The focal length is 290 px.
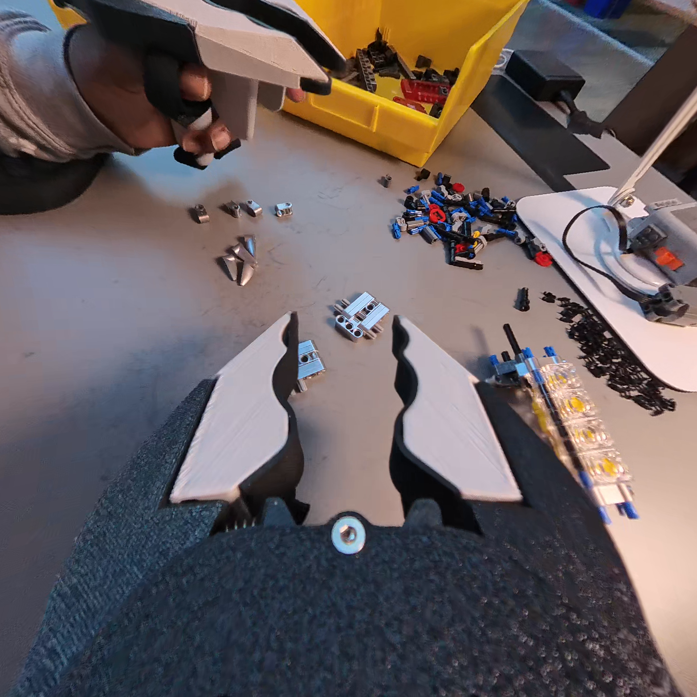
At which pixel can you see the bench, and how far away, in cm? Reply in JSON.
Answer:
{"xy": [113, 339], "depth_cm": 19.4}

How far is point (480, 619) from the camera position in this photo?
0.043 metres

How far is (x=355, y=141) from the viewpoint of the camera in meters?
0.336

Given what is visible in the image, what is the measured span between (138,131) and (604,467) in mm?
367

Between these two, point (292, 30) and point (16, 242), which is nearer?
point (292, 30)

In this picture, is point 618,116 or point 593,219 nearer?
point 593,219

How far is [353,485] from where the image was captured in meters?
0.167

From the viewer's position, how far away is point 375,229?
10.65 inches

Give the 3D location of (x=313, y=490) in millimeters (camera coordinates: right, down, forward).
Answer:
(-20, 80, 164)

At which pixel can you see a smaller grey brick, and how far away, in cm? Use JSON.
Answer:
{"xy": [311, 362], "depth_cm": 19.4}

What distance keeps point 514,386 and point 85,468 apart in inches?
10.39

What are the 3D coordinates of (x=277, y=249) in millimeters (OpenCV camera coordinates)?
(-60, -84, 246)

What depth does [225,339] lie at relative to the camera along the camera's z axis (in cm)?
20.2

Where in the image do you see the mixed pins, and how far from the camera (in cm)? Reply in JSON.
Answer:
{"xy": [460, 226], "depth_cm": 27.6}

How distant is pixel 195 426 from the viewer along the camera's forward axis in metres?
0.078

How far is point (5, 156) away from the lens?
234 mm

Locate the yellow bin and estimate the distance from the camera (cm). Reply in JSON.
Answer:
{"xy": [407, 124], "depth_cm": 28.1}

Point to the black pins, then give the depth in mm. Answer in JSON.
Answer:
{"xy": [611, 354], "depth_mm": 227}

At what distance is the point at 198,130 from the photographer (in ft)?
0.696

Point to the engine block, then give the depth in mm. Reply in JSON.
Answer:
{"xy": [577, 426], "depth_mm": 157}

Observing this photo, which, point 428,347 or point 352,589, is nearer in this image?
point 352,589

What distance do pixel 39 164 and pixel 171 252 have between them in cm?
13.3

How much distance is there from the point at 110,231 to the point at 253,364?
0.761 ft
